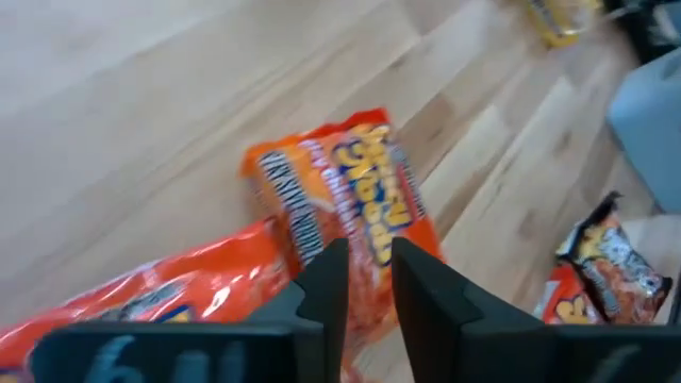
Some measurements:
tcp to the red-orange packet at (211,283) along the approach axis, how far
27 millimeters in the pointing direction.
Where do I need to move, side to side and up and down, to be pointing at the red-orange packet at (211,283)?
Jog 66 millimeters left and 30 millimeters down.
